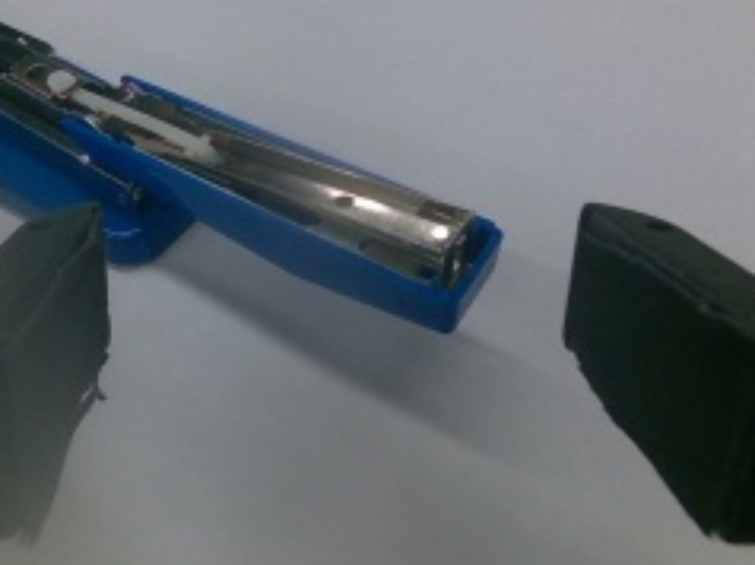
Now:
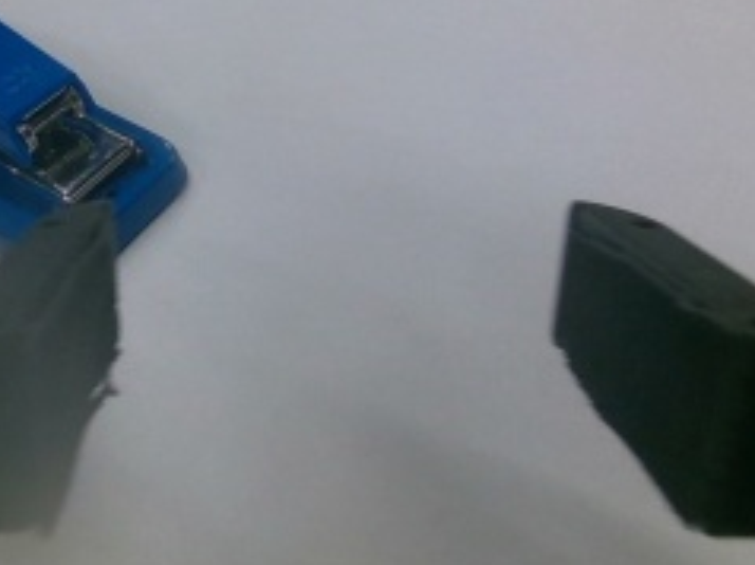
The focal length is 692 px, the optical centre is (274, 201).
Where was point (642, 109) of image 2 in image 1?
[658, 124]
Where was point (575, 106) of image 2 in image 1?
[596, 119]
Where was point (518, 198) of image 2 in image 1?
[541, 200]
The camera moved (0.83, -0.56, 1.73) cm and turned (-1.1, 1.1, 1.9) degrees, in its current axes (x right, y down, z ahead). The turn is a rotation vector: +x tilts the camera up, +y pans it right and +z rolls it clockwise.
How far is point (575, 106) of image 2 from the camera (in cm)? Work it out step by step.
Same point in image 1: (596, 119)
Lens distortion: small
Without the rotation = (596, 119) rotated by (1.1, -1.1, -1.9) degrees = (578, 96)
Shift in y = 96 − 106 = -10 px
Pixels from centre = 96 − 201 = -105 px
Depth = (focal length × move down − pixels from centre × move ahead) ÷ shift = (692 × (-0.56) − (-105) × 1.73) ÷ (-10) = (-387.52 − (-181.65)) ÷ (-10) = -205.87 ÷ (-10) = 20.6 cm
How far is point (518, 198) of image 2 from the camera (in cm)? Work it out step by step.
Same point in image 1: (541, 200)
Lens distortion: small
Without the rotation = (541, 200) rotated by (1.1, -1.1, -1.9) degrees = (526, 178)
Shift in y = 178 − 198 = -20 px
Pixels from centre = 178 − 201 = -23 px
Depth = (focal length × move down − pixels from centre × move ahead) ÷ shift = (692 × (-0.56) − (-23) × 1.73) ÷ (-20) = (-387.52 − (-39.79)) ÷ (-20) = -347.73 ÷ (-20) = 17.4 cm
